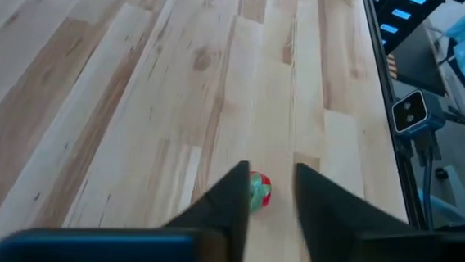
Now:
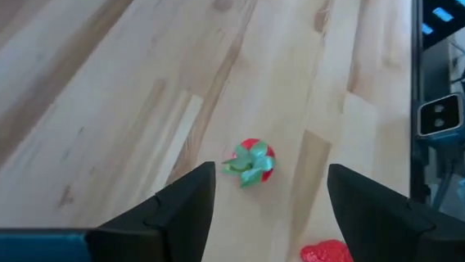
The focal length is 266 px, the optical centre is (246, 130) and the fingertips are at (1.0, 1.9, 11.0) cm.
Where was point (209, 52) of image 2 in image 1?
[198, 107]
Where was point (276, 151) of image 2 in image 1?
[270, 177]
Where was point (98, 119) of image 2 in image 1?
[121, 184]
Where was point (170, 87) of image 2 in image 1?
[172, 143]
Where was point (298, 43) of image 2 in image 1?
[272, 78]
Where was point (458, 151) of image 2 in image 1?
[431, 139]
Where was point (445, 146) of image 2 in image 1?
[420, 137]
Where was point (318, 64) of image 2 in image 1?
[294, 91]
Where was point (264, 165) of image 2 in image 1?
[262, 192]
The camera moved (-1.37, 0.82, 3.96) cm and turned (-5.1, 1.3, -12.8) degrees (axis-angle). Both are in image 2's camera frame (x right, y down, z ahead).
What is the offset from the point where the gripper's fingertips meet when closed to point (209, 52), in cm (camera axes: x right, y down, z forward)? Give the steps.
In image 1: (198, 107)
Lens distortion: small
Corrected for the turn = (198, 107) rotated by (5.1, -1.3, 12.8) degrees = (200, 72)
Shift in y = 72 − 52 = 20 px
Pixels from centre = 72 − 130 = -58 px
Depth = (focal length × move down − pixels from centre × move ahead) ÷ shift = (266 × 0.82 − (-58) × 3.96) ÷ 20 = (218.12 − (-229.68)) ÷ 20 = 447.8 ÷ 20 = 22.4 cm
Right of the camera = (x − centre x) × depth ÷ focal length = (209 − 246) × 22.4 ÷ 266 = -3.1 cm
Down from the camera = (y − centre y) × depth ÷ focal length = (52 − 130) × 22.4 ÷ 266 = -6.6 cm
Offset = (right, down, depth) − fingertips = (-3.1, -6.6, 22.4) − (1.0, 1.9, 11.0) = (-4.1, -8.5, 11.4) cm
Between the fingers? no
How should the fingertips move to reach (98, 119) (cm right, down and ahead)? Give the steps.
In image 1: (121, 184)
Lens distortion: small
Corrected for the turn = (121, 184) rotated by (5.1, -1.3, 12.8) degrees = (109, 131)
Shift in y = 131 − 119 = 12 px
Pixels from centre = 131 − 130 = 1 px
Depth = (focal length × move down − pixels from centre × move ahead) ÷ shift = (266 × 0.82 − 1 × 3.96) ÷ 12 = (218.12 − 3.96) ÷ 12 = 214.16 ÷ 12 = 17.8 cm
Right of the camera = (x − centre x) × depth ÷ focal length = (98 − 246) × 17.8 ÷ 266 = -9.9 cm
Down from the camera = (y − centre y) × depth ÷ focal length = (119 − 130) × 17.8 ÷ 266 = -0.7 cm
Offset = (right, down, depth) − fingertips = (-9.9, -0.7, 17.8) − (1.0, 1.9, 11.0) = (-10.9, -2.6, 6.8) cm
Between the fingers? no
